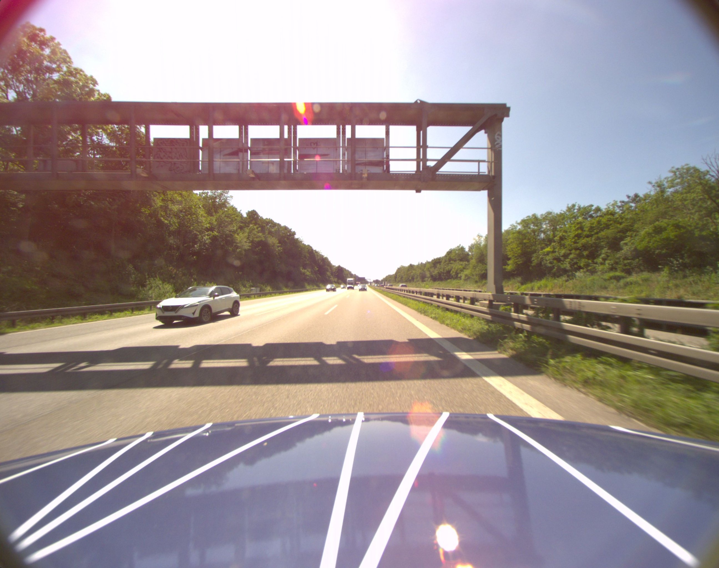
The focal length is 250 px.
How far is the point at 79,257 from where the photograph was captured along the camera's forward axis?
20.6 meters

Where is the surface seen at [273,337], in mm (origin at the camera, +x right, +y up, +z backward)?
(-2817, -1641, -8186)

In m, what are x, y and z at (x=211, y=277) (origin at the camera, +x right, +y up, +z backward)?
(-21.37, 1.39, -36.21)

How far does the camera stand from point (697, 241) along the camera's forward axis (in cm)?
2238

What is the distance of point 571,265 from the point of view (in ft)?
118

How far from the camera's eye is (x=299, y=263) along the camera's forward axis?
77336mm

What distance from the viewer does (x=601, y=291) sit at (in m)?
28.0

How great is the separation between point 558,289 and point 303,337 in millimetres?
38136

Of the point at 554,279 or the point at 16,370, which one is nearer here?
the point at 16,370

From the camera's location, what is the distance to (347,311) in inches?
599

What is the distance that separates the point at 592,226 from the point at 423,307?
3688 centimetres

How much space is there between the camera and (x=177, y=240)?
112 feet

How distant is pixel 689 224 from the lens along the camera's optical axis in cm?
2314

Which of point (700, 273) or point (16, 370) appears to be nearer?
point (16, 370)

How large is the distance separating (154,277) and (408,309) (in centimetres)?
2569

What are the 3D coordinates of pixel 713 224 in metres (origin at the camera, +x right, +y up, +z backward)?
(33.38, 5.90, -23.93)

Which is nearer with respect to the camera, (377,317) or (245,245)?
(377,317)

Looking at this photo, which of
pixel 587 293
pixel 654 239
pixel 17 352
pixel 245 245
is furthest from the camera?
pixel 245 245

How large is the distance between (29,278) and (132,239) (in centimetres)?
1197

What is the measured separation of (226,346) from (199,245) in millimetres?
34164

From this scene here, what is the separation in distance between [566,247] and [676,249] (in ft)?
36.8

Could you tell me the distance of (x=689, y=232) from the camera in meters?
23.0

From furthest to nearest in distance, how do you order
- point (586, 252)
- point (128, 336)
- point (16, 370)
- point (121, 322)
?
point (586, 252)
point (121, 322)
point (128, 336)
point (16, 370)
